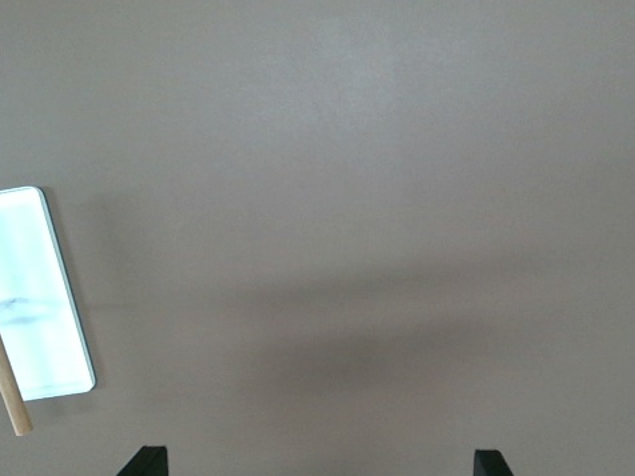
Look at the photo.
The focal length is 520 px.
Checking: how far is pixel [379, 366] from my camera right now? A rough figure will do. 567 mm
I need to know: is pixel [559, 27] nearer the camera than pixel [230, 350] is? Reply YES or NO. YES
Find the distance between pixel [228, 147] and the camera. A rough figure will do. 545 mm
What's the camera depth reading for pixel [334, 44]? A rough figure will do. 518 mm
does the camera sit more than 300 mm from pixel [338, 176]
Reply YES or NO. YES
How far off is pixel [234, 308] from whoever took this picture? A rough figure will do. 572 mm
